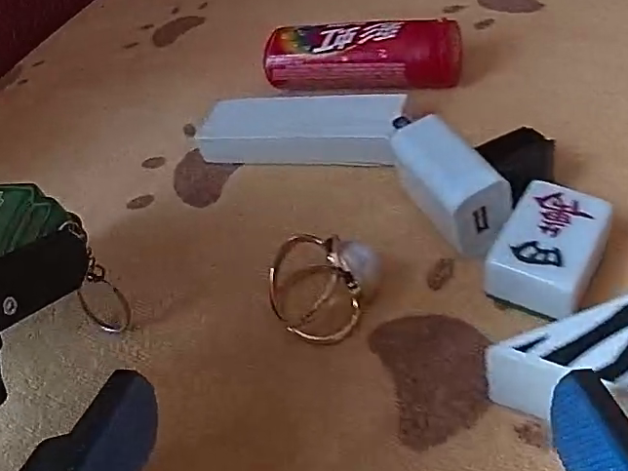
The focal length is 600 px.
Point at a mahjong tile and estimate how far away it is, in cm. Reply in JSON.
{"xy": [550, 250], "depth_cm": 17.1}
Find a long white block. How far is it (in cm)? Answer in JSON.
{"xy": [301, 130], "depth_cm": 24.4}
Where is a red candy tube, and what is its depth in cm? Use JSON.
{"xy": [365, 55], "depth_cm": 26.3}
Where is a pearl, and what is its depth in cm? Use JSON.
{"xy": [321, 289], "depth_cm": 20.3}
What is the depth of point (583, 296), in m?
0.18
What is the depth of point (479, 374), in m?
0.17
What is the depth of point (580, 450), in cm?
9.6
